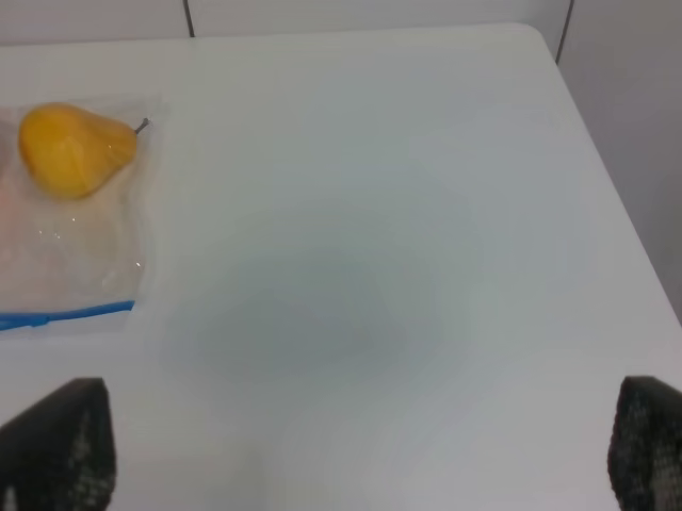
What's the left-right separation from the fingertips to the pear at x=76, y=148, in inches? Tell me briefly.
Looks like 7.1 inches left.
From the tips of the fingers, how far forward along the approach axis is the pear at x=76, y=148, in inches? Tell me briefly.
It's 14.2 inches.
